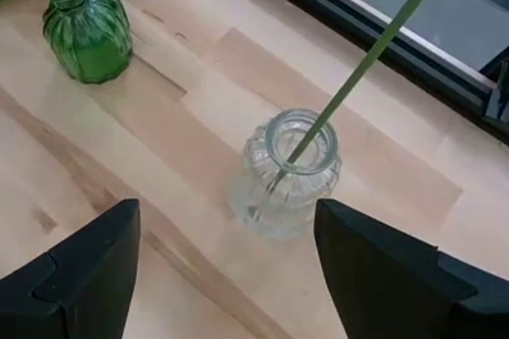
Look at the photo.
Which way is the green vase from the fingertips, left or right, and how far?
Left 3.7 in.
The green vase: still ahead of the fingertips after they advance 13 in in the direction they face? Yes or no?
No.
